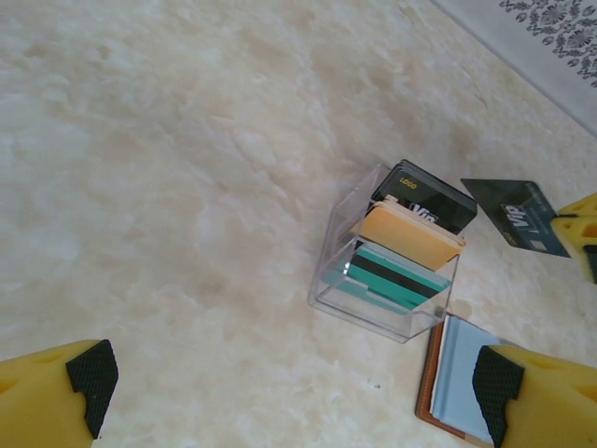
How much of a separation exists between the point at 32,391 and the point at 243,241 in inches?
9.30

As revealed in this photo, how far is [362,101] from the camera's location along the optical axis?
0.408 metres

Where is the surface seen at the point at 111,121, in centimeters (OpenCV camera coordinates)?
(-14.1, -8.2, 28.4)

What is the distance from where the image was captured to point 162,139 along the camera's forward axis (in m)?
0.297

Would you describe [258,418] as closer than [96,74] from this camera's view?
Yes

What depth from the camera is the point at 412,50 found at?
1.563 ft

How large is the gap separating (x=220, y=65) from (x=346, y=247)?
0.678 feet

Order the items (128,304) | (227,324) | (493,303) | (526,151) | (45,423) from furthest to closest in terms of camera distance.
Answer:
(526,151) → (493,303) → (227,324) → (128,304) → (45,423)

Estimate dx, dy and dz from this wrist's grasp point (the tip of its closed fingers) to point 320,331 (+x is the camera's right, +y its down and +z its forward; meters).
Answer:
(0.023, 0.053, 0.212)

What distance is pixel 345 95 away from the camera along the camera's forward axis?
0.400 metres

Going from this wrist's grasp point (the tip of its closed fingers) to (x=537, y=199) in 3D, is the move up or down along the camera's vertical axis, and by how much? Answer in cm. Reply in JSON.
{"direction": "up", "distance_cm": 5.2}

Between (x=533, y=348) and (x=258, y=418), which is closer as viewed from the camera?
(x=258, y=418)

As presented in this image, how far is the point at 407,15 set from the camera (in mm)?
495

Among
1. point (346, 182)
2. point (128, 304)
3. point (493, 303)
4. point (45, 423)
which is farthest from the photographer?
point (493, 303)

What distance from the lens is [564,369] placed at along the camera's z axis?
0.246 feet

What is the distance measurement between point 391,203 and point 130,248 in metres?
0.199

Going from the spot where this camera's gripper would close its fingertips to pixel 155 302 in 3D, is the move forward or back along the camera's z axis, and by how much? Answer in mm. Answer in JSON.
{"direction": "forward", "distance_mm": 165}

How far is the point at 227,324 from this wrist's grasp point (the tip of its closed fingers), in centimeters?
19.2

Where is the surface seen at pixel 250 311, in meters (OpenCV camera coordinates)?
(-0.033, 0.065, 0.286)

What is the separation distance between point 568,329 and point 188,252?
46.0 cm

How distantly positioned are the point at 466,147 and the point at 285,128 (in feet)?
0.833

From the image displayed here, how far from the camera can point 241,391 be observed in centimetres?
26.5

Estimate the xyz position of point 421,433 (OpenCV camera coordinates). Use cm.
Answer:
(11.2, 18.0, 31.7)

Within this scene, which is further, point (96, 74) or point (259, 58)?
point (259, 58)

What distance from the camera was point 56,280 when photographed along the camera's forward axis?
0.237m

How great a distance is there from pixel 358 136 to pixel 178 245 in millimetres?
222

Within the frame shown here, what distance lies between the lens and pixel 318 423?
28.2cm
